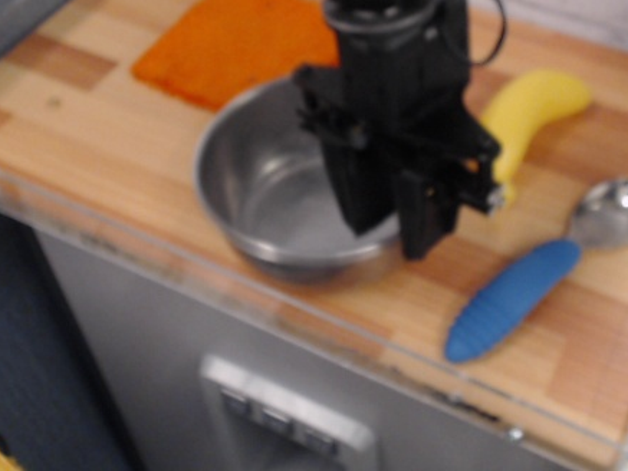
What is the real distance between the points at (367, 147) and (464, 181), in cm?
4.9
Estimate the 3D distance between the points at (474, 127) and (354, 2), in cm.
6.3
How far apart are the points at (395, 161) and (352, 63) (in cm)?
4.6
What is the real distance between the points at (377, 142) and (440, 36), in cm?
5.2
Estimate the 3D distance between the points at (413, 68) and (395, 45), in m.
0.015
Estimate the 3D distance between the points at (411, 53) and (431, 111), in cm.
2.6
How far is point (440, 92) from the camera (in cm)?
33.5
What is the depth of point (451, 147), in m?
0.308
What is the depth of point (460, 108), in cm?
32.7
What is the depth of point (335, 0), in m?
0.304
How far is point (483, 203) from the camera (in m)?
0.315
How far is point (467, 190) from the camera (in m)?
0.318
